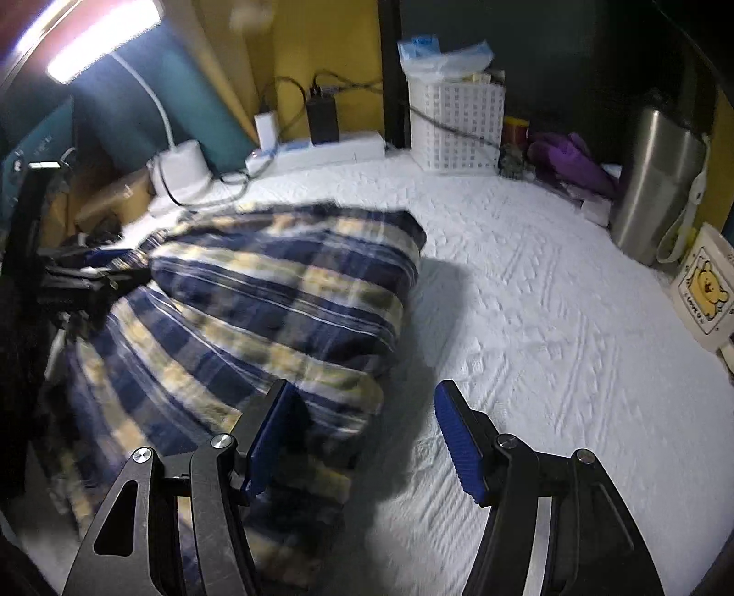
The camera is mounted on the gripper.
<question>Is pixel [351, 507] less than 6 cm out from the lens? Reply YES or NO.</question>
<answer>NO.</answer>
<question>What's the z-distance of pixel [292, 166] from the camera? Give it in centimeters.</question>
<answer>33.4 cm.</answer>
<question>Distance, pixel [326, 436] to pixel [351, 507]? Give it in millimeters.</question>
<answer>37 mm.</answer>
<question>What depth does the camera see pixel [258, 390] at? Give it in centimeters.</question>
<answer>11.8 cm.</answer>
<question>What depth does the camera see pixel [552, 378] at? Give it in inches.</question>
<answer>5.1 in.</answer>
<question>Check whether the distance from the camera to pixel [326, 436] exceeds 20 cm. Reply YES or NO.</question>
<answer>NO.</answer>
